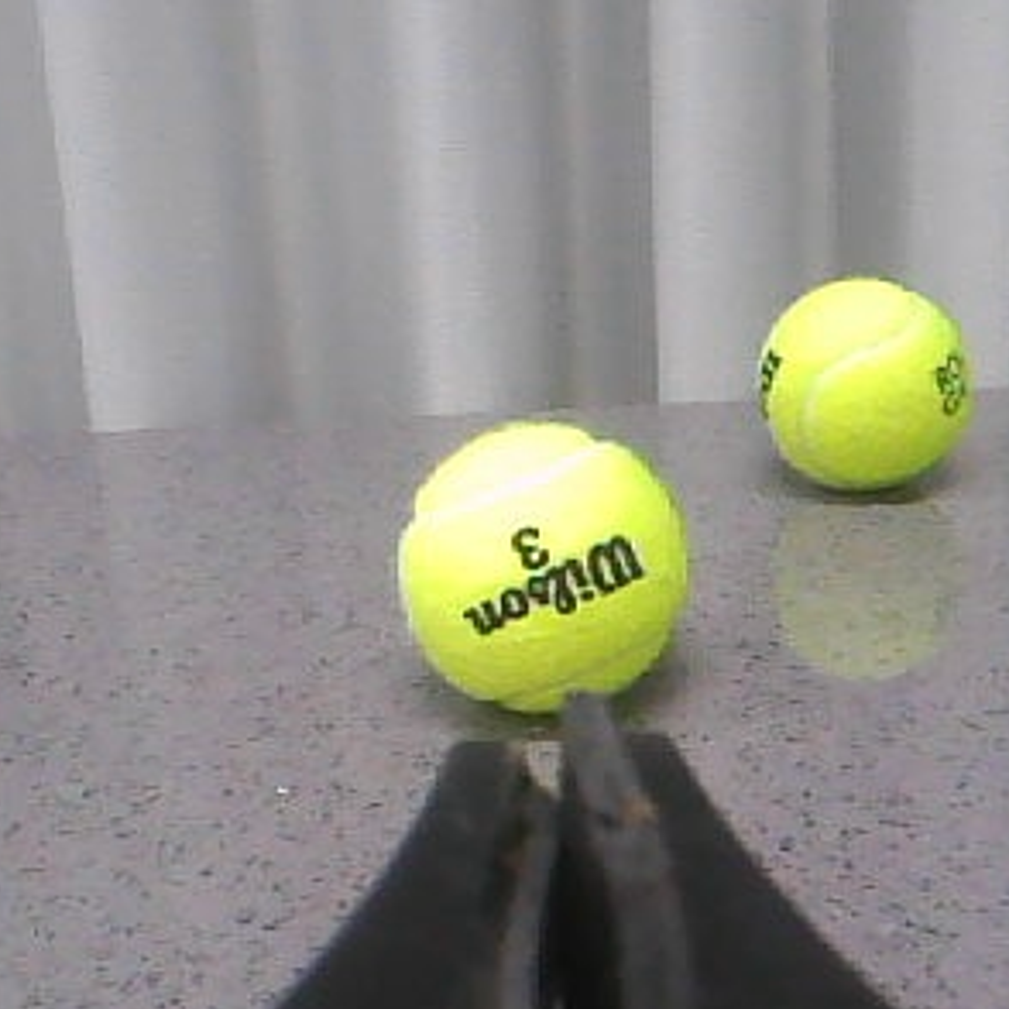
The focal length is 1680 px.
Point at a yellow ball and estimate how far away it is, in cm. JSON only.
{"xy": [540, 564], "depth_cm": 37.1}
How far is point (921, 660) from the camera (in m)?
0.421
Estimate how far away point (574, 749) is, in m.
0.119
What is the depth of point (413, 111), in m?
0.646
